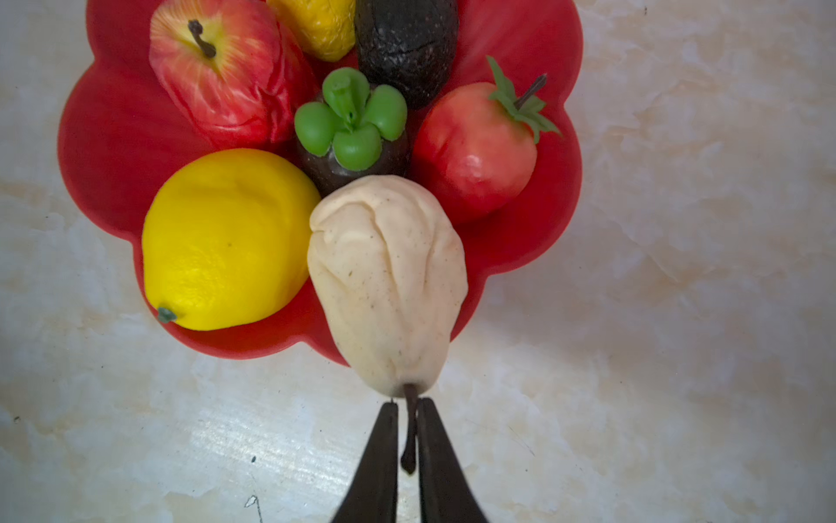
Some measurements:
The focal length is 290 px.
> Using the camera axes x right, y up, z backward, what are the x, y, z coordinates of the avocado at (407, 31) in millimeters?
(0, 99, -142)
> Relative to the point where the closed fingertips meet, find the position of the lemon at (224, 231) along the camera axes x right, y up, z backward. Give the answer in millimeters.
(-68, 57, -13)
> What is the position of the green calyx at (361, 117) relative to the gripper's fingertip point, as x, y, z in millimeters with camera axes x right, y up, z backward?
(-21, 106, -35)
